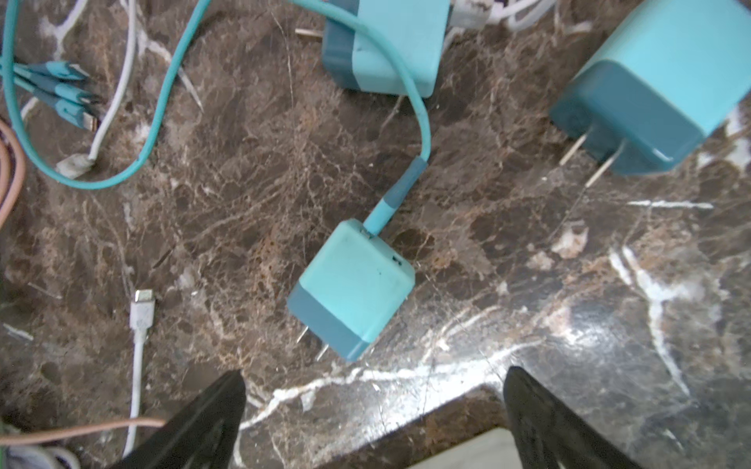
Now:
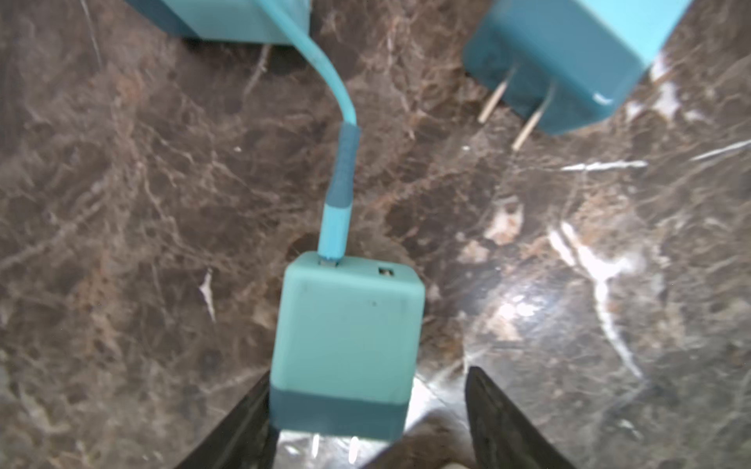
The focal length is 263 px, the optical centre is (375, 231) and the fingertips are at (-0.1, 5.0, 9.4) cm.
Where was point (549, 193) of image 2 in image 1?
[614, 221]
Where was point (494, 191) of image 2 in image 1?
[564, 214]
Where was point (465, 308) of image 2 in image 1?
[527, 304]
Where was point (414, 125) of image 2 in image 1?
[503, 158]
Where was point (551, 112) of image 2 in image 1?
[621, 159]
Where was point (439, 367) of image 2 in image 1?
[499, 347]
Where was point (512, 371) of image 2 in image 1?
[562, 364]
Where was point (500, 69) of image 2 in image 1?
[580, 126]
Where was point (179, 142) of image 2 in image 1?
[333, 157]
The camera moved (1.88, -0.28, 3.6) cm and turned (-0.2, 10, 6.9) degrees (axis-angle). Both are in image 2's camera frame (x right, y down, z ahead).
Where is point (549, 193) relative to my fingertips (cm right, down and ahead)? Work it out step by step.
Same point in image 1: (614, 221)
Lens distortion: small
With the camera's turn undone = (614, 221) rotated by (0.2, -10, -6.9) degrees = (539, 199)
Parallax in x = 539 - 549 = -10 px
Pixels from centre = 539 - 375 = 164 px
Depth = (focal length · move right - pixels from centre · move ahead) / parallax = (263 · 1.88 - 164 · 3.6) / (-10) = (494.44 - 590.4) / (-10) = -95.96 / (-10) = 9.6 cm
Right of the camera = (x - centre x) · depth / focal length = (549 - 375) · 9.6 / 263 = 6.4 cm
Down from the camera = (y - centre y) · depth / focal length = (193 - 231) · 9.6 / 263 = -1.4 cm
From the fingertips = (right, down, depth) - fingertips = (6.4, -1.4, 9.6) - (-0.1, 5.0, 9.4) = (6.5, -6.4, 0.2) cm
Between the fingers? no
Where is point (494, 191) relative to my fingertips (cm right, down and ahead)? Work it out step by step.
Same point in image 1: (564, 214)
Lens distortion: small
With the camera's turn undone = (564, 214) rotated by (0.2, -10, -6.9) degrees = (499, 197)
Parallax in y = 197 - 191 = 6 px, too small to triangulate
Depth by eye ≈ 9.3 cm
Right of the camera = (x - centre x) · depth / focal length = (494 - 375) · 9.3 / 263 = 4.2 cm
Down from the camera = (y - centre y) · depth / focal length = (191 - 231) · 9.3 / 263 = -1.4 cm
From the fingertips = (right, down, depth) - fingertips = (4.2, -1.4, 9.3) - (-0.1, 5.0, 9.4) = (4.3, -6.4, -0.1) cm
Between the fingers? no
